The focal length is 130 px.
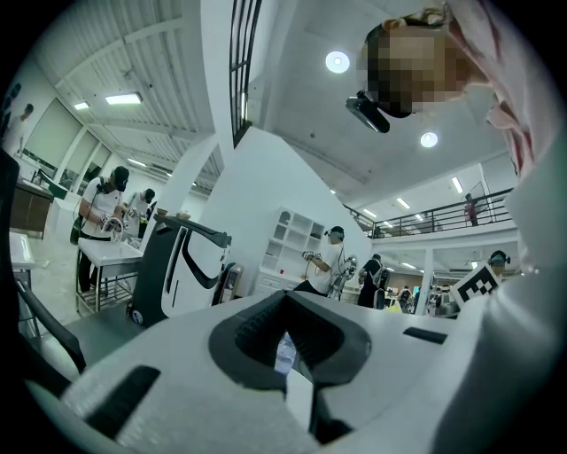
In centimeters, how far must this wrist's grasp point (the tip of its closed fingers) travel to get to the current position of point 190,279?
110.7

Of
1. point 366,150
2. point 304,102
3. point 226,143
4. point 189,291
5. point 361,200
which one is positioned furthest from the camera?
point 361,200

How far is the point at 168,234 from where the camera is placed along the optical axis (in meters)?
0.87

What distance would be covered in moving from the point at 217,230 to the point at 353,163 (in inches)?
244.17

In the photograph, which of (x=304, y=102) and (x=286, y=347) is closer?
(x=286, y=347)

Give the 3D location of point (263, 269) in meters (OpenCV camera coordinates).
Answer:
(-0.297, 0.675, 2.002)

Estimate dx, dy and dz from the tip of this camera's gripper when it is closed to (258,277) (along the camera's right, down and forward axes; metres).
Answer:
(-0.344, 0.656, 1.644)

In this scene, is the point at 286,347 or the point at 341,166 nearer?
the point at 286,347

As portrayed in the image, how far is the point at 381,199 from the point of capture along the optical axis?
6014 mm

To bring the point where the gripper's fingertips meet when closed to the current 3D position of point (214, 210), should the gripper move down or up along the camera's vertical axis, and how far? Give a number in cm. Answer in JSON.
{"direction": "up", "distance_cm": 32.6}

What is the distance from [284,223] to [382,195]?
21.234 ft

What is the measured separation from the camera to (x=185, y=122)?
5.441 feet

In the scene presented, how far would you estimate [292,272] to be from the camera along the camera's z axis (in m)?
2.35

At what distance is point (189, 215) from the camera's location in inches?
45.43

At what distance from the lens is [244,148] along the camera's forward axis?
8.537 ft

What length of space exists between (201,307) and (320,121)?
19.568 ft

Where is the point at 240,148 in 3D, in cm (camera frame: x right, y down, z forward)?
(-91.1, -167.2, 258.3)

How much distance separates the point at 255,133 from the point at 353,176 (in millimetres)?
5442

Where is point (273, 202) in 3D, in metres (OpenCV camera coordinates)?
(-0.178, -0.439, 2.503)

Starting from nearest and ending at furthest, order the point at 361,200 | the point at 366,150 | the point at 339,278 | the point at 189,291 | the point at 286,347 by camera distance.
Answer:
the point at 286,347
the point at 189,291
the point at 339,278
the point at 366,150
the point at 361,200

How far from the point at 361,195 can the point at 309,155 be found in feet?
12.04

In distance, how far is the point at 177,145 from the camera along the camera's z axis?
221.4 cm

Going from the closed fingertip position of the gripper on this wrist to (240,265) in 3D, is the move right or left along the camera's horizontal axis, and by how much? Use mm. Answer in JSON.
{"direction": "left", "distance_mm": 722}

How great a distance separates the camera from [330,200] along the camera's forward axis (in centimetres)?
287.3

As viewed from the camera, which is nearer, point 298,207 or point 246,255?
point 246,255

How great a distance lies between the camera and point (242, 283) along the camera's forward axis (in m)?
2.15

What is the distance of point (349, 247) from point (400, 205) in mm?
6098
